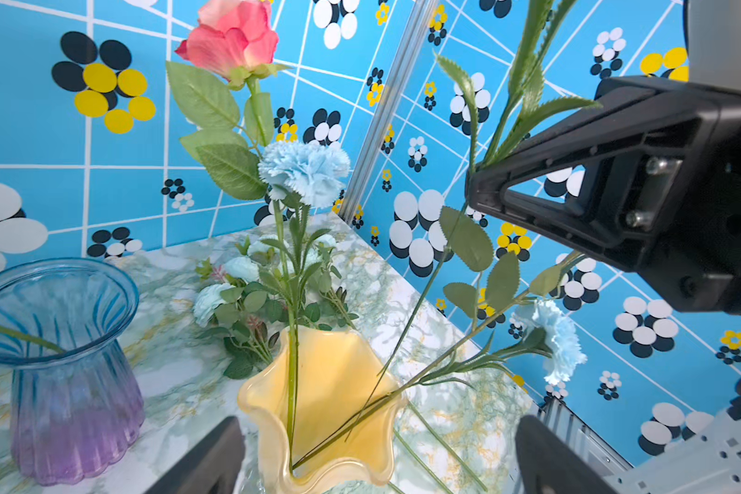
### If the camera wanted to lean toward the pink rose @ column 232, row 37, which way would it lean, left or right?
left

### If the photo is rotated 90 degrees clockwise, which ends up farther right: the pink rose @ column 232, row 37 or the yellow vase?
the pink rose

